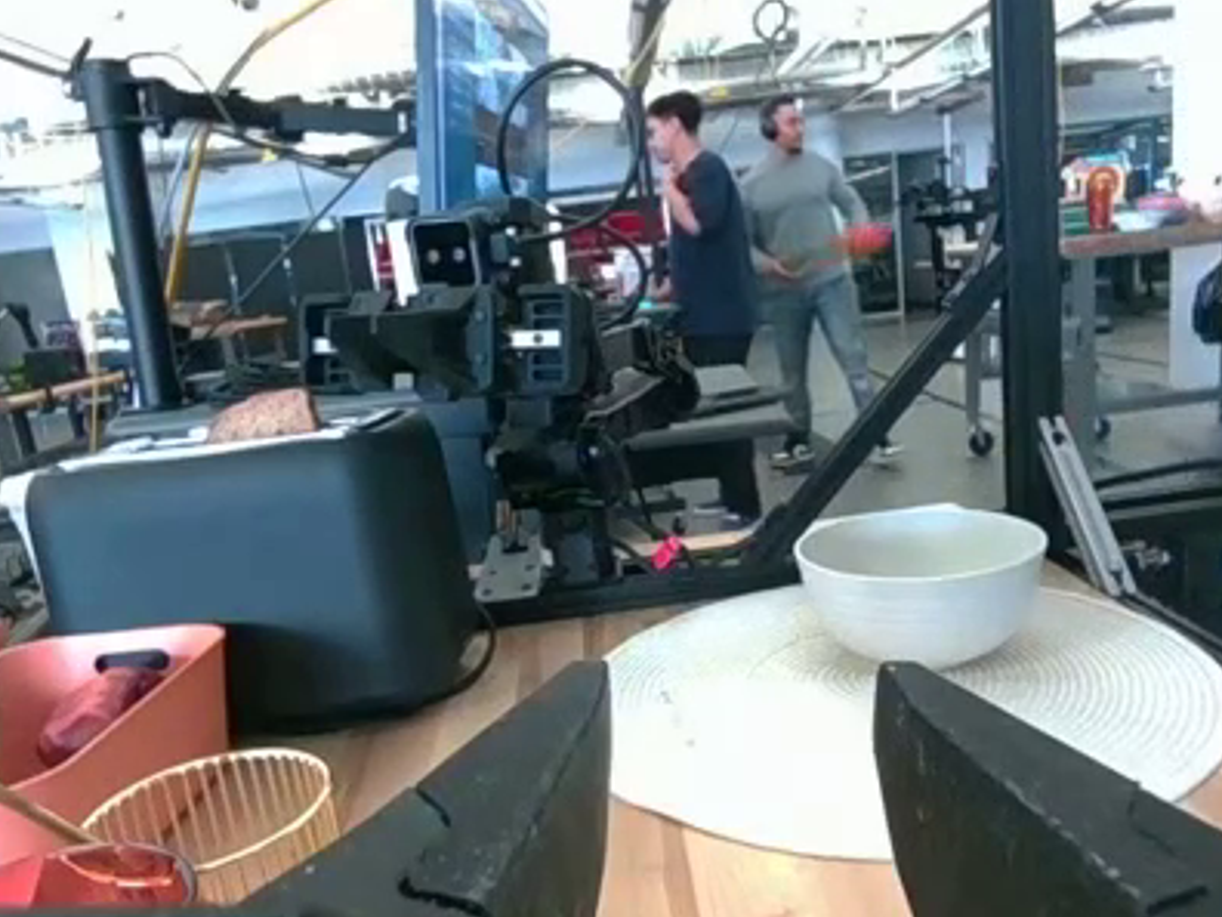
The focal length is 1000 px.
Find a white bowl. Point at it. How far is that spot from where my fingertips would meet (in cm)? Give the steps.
Where the fingertips would meet: at (746, 704), depth ≈ 11.0 cm
White bowl: at (902, 606), depth ≈ 54.8 cm
Ahead = object depth − fingertip depth = 54.8 − 11.0 = 43.8 cm
Right of the fingertips ≈ 12.6 cm
Down from the fingertips ≈ 2.4 cm
Total distance = √(ahead² + right² + down²) = √(43.8² + 12.6² + 2.4²) = 45.6 cm
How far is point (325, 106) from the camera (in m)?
1.288
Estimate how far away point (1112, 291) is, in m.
5.221
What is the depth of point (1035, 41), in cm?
69.9
